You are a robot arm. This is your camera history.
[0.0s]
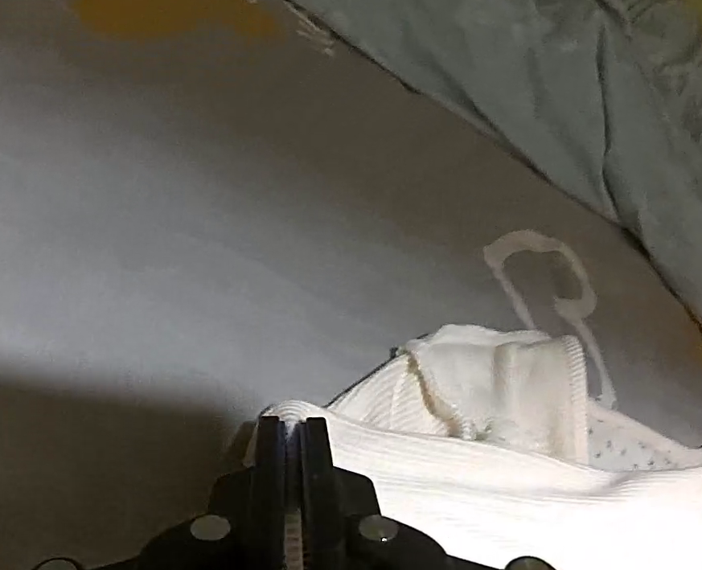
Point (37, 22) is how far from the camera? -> Point (37, 22) sits 163 millimeters from the camera.
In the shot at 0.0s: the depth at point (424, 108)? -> The camera depth at point (424, 108) is 331 millimeters.
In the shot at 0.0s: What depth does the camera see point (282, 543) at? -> The camera's distance to point (282, 543) comes out to 72 millimeters.
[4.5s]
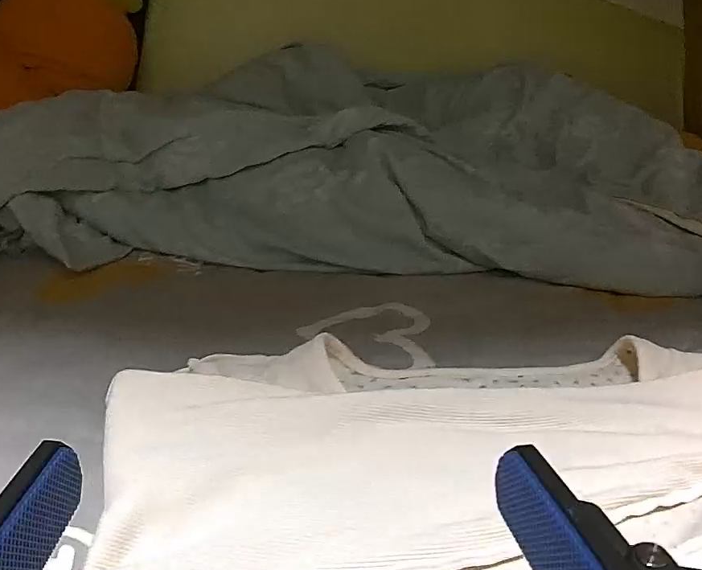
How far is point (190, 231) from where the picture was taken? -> From the viewpoint of this photo, point (190, 231) is 545 millimeters away.
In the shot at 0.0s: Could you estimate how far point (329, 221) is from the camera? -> Point (329, 221) lies at roughly 192 millimeters from the camera.
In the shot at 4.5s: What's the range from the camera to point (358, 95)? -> Point (358, 95) has a depth from the camera of 848 millimeters.
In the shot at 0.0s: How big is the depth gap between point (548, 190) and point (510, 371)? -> Measured from the camera, point (548, 190) sits behind point (510, 371) by 195 millimeters.
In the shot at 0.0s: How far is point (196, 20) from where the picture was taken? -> The depth of point (196, 20) is 233 millimeters.
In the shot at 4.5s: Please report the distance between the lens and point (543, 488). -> The estimated depth of point (543, 488) from the camera is 89 millimeters.
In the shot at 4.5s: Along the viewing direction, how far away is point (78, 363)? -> Measured from the camera, point (78, 363) is 294 millimeters away.
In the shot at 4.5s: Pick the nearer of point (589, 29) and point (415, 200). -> Looking at point (589, 29) and point (415, 200), the camera sits closer to point (415, 200).
